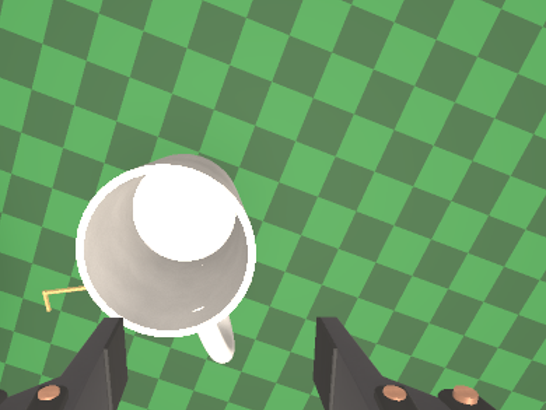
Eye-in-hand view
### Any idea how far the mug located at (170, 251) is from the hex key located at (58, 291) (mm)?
About 81 mm

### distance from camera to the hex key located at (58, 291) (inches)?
About 9.5 in

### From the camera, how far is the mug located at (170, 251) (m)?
About 0.246 m

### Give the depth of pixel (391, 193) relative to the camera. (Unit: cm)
About 26.5 cm

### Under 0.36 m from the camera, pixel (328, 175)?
Yes

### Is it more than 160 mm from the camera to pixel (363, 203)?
Yes

